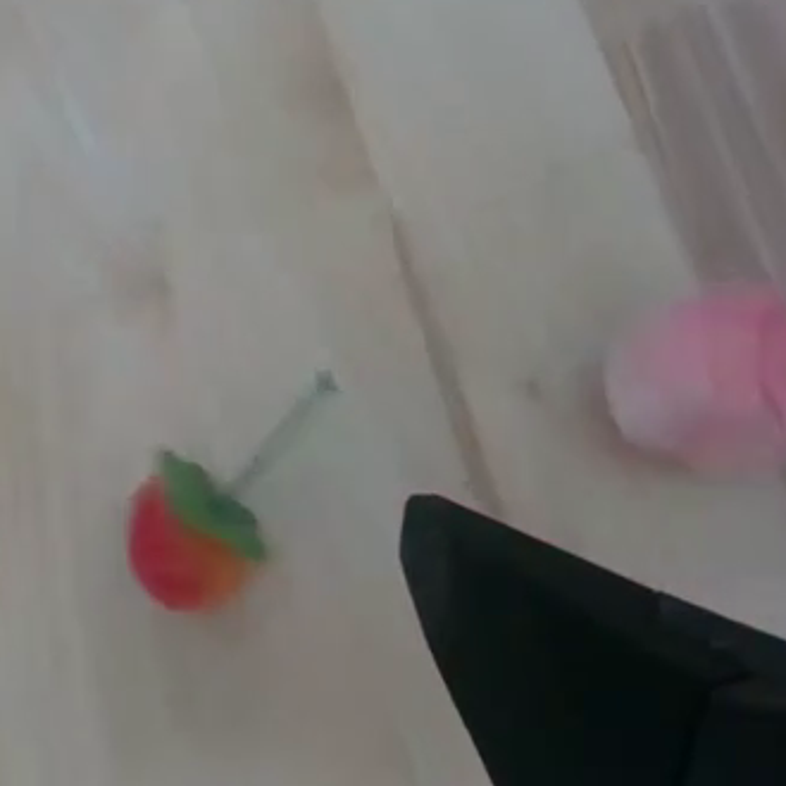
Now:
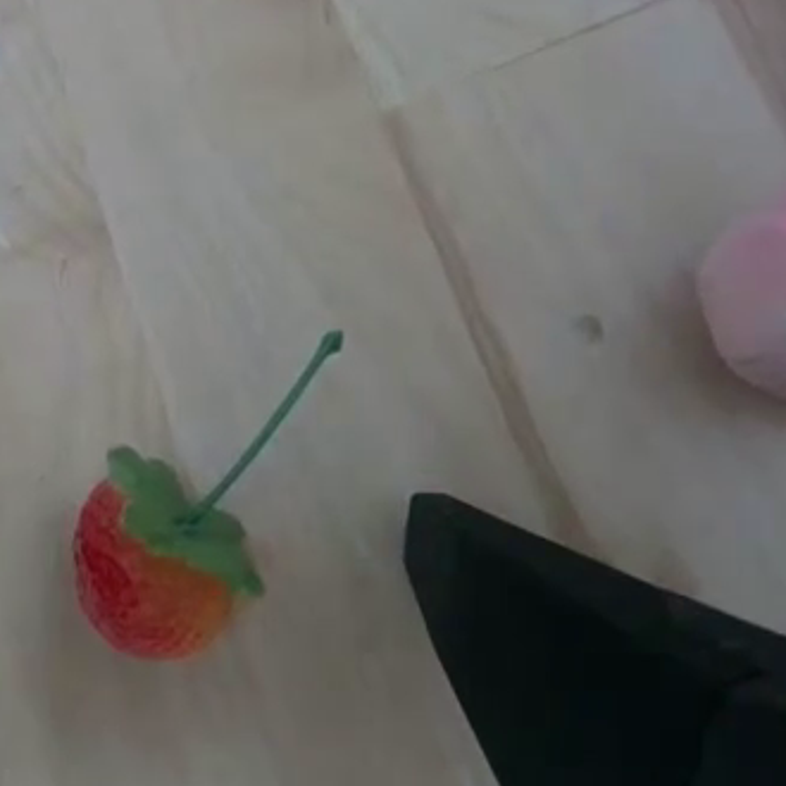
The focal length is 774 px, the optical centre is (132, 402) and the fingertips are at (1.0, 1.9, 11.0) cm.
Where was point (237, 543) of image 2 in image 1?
[250, 526]
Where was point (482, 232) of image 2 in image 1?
[456, 313]
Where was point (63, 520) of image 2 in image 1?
[121, 500]
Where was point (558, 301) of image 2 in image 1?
[508, 367]
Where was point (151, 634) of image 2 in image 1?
[181, 590]
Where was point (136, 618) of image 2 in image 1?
[171, 578]
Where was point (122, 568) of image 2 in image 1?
[161, 540]
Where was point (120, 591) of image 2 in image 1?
[159, 557]
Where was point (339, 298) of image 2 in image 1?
[343, 353]
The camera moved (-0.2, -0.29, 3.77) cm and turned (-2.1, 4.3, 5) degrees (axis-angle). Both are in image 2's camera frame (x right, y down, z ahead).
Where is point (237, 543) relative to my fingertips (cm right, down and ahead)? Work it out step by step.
Match in image 1: (250, 526)
Lens distortion: small
Corrected for the turn = (250, 526) rotated by (2.1, -4.3, -5) degrees = (200, 488)
Shift in y = 488 - 543 = -55 px
Pixels from centre = 488 - 402 = 86 px
Depth = (focal length * move down - pixels from centre * move ahead) / shift = (774 * (-0.29) - 86 * 3.77) / (-55) = (-224.46 - 324.22) / (-55) = -548.68 / (-55) = 10.0 cm
Right of the camera = (x - centre x) * depth / focal length = (237 - 132) * 10.0 / 774 = 1.4 cm
Down from the camera = (y - centre y) * depth / focal length = (543 - 402) * 10.0 / 774 = 1.8 cm
Offset = (right, down, depth) - fingertips = (1.4, 1.8, 10.0) - (1.0, 1.9, 11.0) = (0.4, -0.1, -1.0) cm
Would the fingertips close on that exact spot? yes
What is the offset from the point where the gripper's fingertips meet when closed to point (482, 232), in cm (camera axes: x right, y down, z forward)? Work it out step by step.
Match in image 1: (456, 313)
Lens distortion: small
Corrected for the turn = (456, 313) rotated by (2.1, -4.3, -5) degrees = (381, 262)
Shift in x = 381 - 482 = -101 px
Pixels from centre = 381 - 132 = 249 px
Depth = (focal length * move right - pixels from centre * move ahead) / shift = (774 * (-0.2) - 249 * 3.77) / (-101) = (-154.8 - 938.73) / (-101) = -1093.53 / (-101) = 10.8 cm
Right of the camera = (x - centre x) * depth / focal length = (482 - 132) * 10.8 / 774 = 4.9 cm
Down from the camera = (y - centre y) * depth / focal length = (232 - 402) * 10.8 / 774 = -2.4 cm
Offset = (right, down, depth) - fingertips = (4.9, -2.4, 10.8) - (1.0, 1.9, 11.0) = (3.9, -4.3, -0.2) cm
Would the fingertips close on that exact spot? no
